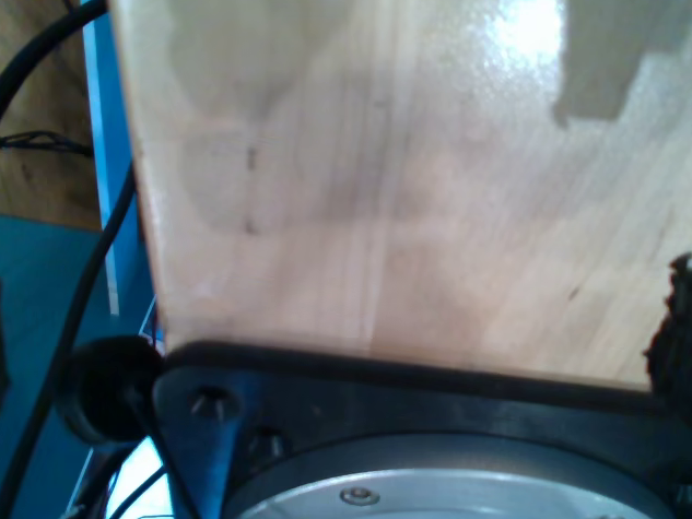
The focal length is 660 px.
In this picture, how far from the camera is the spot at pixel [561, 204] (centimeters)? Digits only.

11

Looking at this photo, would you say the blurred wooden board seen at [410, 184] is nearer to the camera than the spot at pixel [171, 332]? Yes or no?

yes

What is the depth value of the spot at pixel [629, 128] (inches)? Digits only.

4

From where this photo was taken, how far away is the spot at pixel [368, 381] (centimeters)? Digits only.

13

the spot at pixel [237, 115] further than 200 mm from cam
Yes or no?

no

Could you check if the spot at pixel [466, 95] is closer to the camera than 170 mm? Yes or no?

yes

